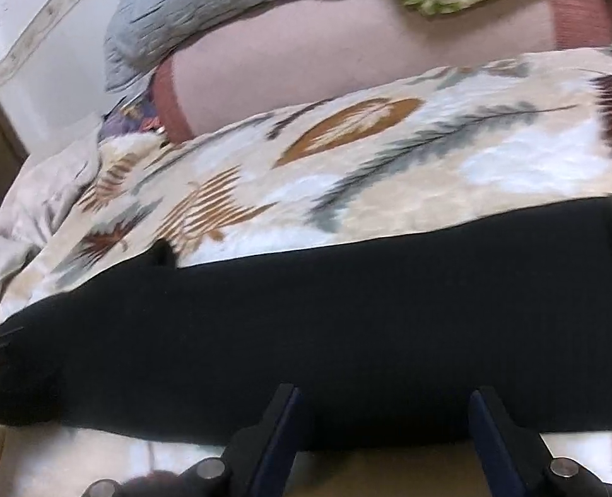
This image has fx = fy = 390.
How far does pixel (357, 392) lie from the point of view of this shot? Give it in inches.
5.7in.
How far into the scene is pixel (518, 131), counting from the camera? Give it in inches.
10.4in.
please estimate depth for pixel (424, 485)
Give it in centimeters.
12.1cm.
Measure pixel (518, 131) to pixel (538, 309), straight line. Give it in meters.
0.192m.
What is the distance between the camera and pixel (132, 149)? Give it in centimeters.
69.4cm.
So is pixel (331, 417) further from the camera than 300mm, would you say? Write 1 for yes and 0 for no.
0
